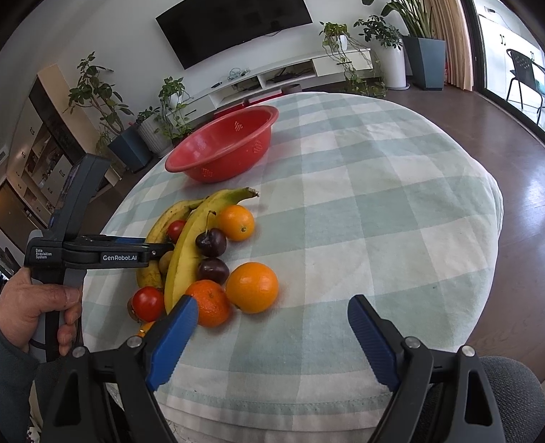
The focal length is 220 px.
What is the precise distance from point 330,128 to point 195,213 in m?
0.247

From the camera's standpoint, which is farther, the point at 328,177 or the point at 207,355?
the point at 328,177

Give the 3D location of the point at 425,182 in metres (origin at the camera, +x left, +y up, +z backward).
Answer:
(-0.159, 0.044, -0.187)

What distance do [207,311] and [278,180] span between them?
0.584 feet

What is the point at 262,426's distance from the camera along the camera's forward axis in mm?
95

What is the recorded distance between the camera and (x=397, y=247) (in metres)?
0.158

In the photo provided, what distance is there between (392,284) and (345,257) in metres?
0.045

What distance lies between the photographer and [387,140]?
0.853 feet

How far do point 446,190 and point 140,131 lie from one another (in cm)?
256.1

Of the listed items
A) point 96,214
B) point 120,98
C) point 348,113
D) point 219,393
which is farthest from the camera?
point 96,214

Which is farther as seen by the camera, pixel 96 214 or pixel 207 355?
pixel 96 214

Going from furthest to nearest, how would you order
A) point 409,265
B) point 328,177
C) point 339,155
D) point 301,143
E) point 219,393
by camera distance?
point 301,143 > point 339,155 > point 328,177 > point 409,265 > point 219,393

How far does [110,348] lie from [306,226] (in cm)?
27.0

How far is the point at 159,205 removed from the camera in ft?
1.163

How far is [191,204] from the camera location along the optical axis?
0.272 meters

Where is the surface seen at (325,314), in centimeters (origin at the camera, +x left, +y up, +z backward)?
(-3.8, -6.6, -14.4)

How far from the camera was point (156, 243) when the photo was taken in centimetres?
23.0

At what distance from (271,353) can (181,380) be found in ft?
0.272

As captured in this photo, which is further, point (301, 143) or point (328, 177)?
point (301, 143)

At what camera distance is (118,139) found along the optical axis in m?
1.927

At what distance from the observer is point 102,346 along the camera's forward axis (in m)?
0.180

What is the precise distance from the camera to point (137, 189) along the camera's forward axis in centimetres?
45.2

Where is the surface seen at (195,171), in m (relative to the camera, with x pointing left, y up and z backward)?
(0.104, 0.069, -0.282)
